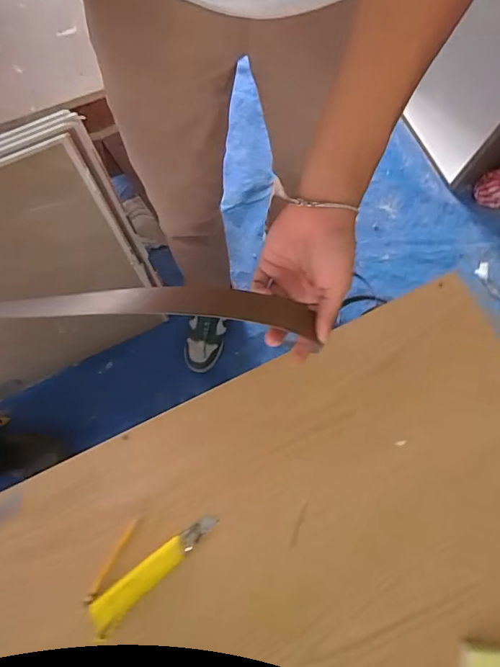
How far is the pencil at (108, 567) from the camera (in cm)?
51.8
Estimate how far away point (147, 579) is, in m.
0.497
